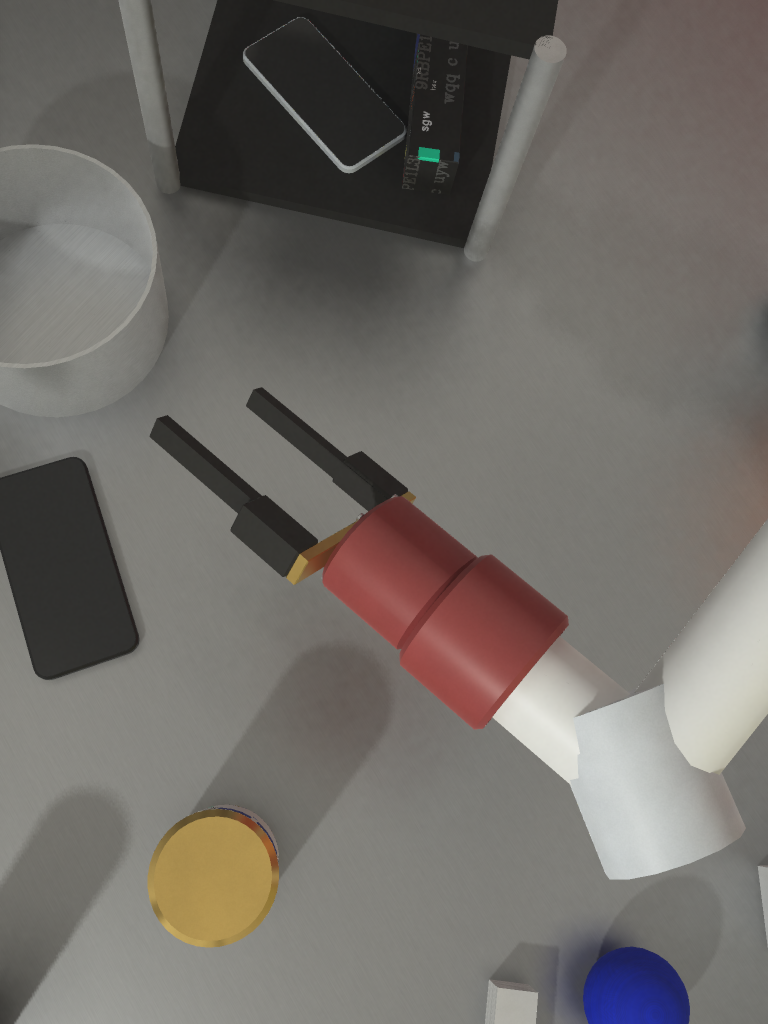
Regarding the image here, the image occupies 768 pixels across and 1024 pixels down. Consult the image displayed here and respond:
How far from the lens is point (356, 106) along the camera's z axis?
2.607 feet

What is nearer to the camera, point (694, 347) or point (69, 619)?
point (69, 619)

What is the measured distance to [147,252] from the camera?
730 mm

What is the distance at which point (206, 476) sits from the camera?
1.549 ft

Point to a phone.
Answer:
(63, 570)

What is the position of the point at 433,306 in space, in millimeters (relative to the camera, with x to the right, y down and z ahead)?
(40, -167, 775)

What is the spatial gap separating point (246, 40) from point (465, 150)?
0.209 m

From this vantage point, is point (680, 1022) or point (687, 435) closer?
point (680, 1022)

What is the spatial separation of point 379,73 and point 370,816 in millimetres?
605

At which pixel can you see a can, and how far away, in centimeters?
(214, 876), 54.1 centimeters

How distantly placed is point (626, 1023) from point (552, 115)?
707 mm

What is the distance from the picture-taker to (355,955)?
0.639 meters

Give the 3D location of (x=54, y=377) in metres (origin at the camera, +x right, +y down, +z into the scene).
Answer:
(-0.223, -0.091, 0.646)

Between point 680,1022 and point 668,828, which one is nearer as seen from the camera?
point 668,828

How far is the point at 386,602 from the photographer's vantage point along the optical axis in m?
0.455

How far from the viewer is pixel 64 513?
2.263 ft

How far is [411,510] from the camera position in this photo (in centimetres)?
48.1

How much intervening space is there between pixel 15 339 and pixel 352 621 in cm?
33.3

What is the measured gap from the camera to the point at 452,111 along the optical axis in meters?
0.761
